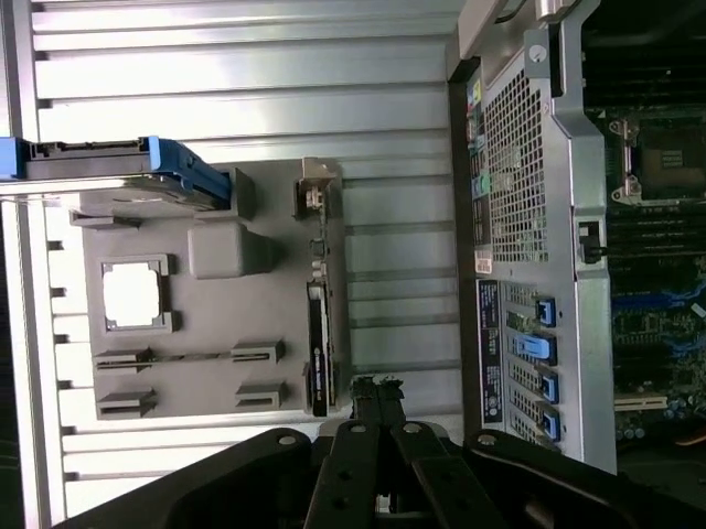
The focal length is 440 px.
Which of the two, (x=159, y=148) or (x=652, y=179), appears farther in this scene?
(x=652, y=179)

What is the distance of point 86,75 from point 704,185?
20.60 inches

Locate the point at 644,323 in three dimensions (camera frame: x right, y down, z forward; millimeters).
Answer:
(243, 44, 356)

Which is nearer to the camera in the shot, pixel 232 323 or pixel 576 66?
pixel 576 66

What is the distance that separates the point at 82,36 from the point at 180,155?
0.804ft

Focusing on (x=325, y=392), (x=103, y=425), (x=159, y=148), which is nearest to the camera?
(x=159, y=148)

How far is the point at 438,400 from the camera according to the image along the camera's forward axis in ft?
1.22

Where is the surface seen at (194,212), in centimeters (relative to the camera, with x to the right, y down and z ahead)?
(-11.8, -4.4, 32.6)

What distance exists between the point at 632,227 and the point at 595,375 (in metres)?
0.21

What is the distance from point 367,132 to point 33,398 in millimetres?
367

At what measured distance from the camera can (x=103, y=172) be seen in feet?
0.70

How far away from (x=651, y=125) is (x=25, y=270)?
53.6cm

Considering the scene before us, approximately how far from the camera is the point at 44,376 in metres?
0.37

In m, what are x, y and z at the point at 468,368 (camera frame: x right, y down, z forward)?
(0.096, 0.081, 0.357)

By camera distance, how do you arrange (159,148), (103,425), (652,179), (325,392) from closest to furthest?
(159,148)
(325,392)
(652,179)
(103,425)

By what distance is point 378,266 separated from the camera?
0.37 metres

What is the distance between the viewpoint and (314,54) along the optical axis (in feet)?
1.19

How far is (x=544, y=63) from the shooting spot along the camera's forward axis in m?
0.21

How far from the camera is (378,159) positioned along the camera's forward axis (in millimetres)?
367

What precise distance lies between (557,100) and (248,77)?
0.832 feet

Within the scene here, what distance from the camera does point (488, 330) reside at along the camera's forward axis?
0.36 metres

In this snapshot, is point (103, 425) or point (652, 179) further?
point (103, 425)

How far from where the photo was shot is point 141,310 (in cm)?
34.7
